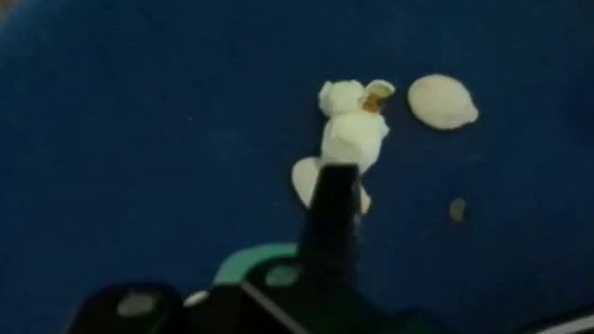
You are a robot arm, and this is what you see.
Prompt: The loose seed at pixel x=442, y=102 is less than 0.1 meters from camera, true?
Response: No.

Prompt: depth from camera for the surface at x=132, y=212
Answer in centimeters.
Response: That's 21 centimeters.

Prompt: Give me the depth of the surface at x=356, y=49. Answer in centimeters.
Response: The depth is 20 centimeters.

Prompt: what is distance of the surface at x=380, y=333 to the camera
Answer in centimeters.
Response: It's 10 centimeters away.

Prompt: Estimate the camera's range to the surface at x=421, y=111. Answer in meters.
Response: I'd say 0.20 meters.

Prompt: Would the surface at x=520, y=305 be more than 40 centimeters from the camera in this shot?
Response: No.

